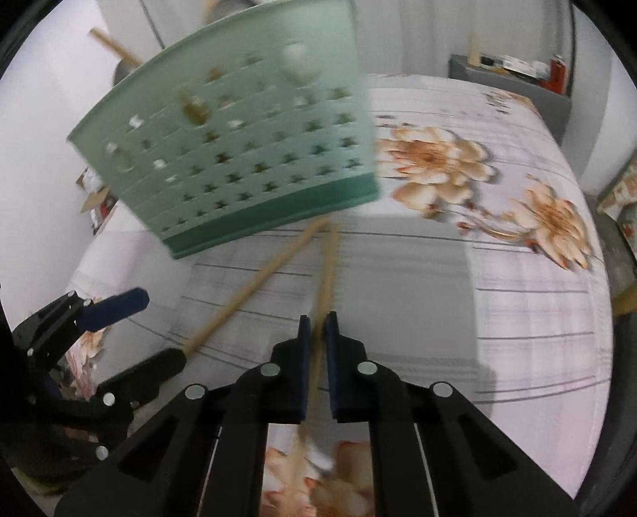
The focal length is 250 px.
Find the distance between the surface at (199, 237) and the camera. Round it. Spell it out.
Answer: eighteen centimetres
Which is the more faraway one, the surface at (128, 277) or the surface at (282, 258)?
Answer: the surface at (128, 277)
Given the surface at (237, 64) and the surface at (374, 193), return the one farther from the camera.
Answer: the surface at (374, 193)
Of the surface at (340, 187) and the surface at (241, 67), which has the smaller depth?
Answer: the surface at (241, 67)
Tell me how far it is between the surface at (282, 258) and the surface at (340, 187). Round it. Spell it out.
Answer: six centimetres
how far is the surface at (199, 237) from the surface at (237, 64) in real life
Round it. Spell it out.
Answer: thirteen centimetres
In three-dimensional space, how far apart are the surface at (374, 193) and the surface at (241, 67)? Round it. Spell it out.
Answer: twelve centimetres
